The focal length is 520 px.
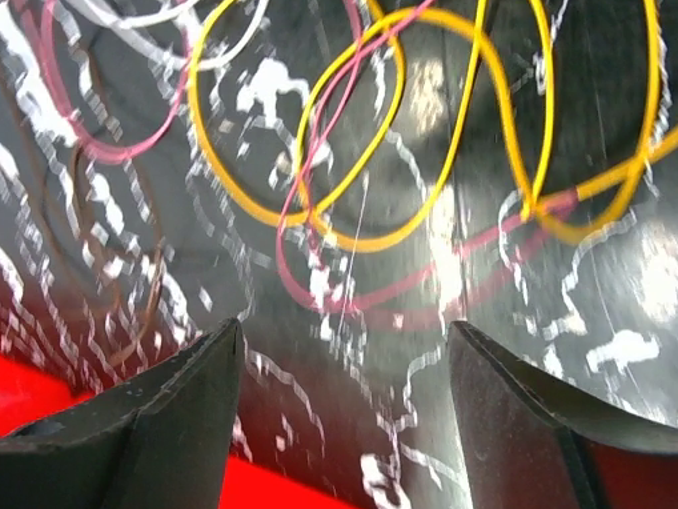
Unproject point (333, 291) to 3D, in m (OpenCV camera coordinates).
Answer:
(-0.002, 0.015, 0.218)

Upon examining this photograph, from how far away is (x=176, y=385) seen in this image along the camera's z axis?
97 mm

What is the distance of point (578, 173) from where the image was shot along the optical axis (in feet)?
0.501

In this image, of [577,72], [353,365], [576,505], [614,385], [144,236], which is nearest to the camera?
[576,505]

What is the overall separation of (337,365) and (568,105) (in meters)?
0.147

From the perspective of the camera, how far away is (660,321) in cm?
16.2

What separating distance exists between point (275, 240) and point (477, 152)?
94mm

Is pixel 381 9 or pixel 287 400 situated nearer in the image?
pixel 381 9

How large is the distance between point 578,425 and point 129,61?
0.208 metres

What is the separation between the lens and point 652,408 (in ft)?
0.579

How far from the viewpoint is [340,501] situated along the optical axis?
289mm

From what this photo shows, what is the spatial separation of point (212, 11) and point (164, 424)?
0.149 m

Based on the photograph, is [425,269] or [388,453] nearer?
[425,269]

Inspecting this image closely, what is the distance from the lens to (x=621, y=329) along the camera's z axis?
0.169m

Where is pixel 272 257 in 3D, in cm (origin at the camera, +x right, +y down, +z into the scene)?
(-2.9, 0.2, 22.6)

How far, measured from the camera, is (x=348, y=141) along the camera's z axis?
18.3cm

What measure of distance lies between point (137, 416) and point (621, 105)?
13.9cm

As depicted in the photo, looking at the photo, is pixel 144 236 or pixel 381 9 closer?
pixel 381 9

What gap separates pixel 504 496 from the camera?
98mm

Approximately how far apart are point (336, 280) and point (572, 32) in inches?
4.80

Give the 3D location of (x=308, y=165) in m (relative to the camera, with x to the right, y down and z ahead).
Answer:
(-0.011, -0.033, 0.195)

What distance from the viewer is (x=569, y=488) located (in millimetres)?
69

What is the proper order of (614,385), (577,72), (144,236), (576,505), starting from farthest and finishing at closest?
1. (144,236)
2. (614,385)
3. (577,72)
4. (576,505)
